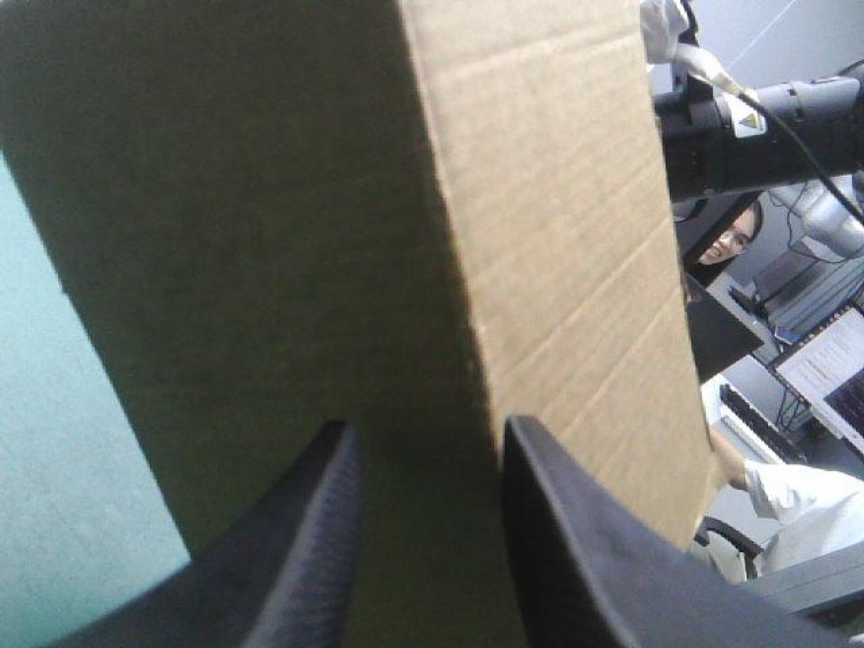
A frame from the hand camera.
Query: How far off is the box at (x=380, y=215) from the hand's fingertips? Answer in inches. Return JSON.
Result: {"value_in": 1.8}
